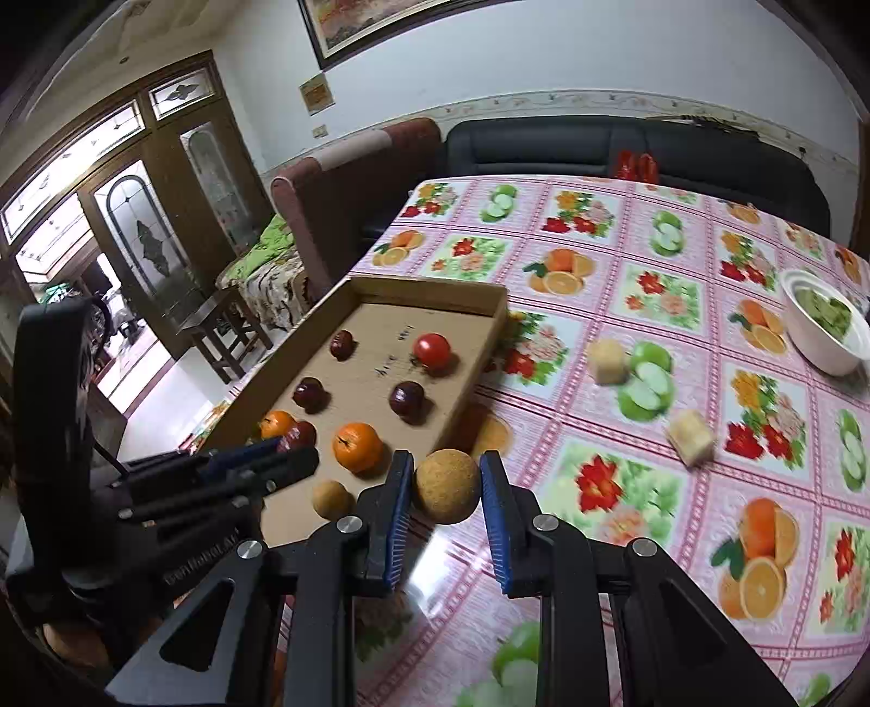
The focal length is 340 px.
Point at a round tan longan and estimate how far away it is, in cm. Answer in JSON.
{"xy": [448, 485], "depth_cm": 10.5}
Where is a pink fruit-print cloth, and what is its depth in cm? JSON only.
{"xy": [679, 489], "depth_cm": 17.5}
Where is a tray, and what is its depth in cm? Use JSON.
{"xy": [424, 286], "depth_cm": 34.5}
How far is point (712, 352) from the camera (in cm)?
23.4
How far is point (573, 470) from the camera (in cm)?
20.9
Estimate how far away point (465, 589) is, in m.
0.171
